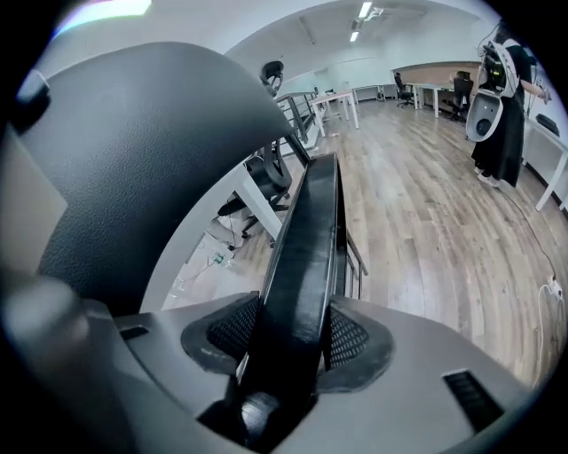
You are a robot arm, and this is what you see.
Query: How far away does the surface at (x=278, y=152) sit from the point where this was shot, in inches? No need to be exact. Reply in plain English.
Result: The surface at (x=278, y=152) appears at a camera distance of 33 in.
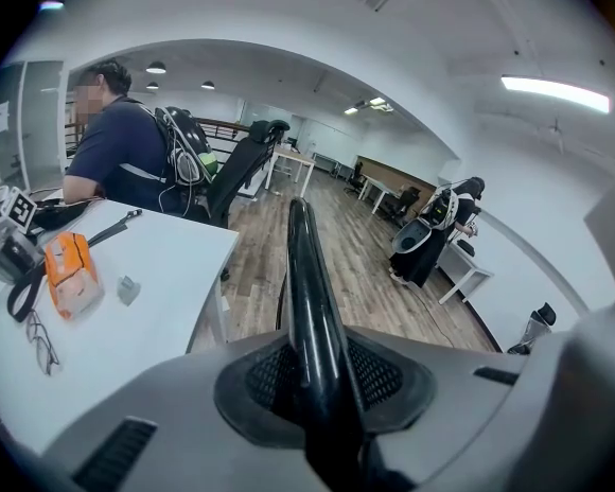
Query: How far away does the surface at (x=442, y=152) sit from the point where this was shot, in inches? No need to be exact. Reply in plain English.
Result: The surface at (x=442, y=152) appears at a camera distance of 104 in.
